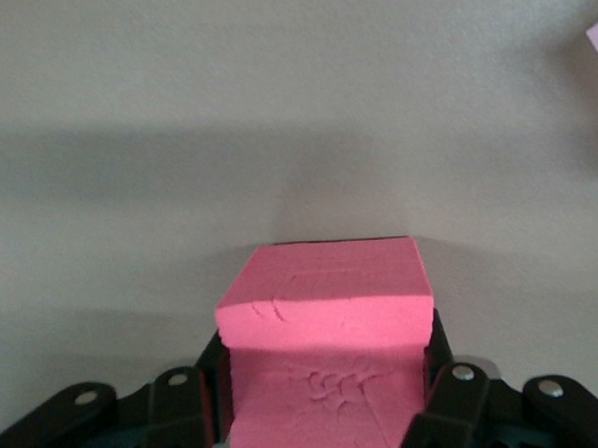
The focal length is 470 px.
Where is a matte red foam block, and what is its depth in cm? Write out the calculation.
Location: (325, 321)
Edge pixels: (230, 351), (428, 340)
Size in pixels = √((428 - 230)² + (351 - 340)²) = 198 px
True size ≈ 5.6 cm
Depth = focal length · true size / size in pixels = 470 · 5.6 / 198 = 13.3 cm
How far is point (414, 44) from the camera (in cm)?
17.7
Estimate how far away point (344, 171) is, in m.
0.184
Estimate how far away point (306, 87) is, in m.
0.180
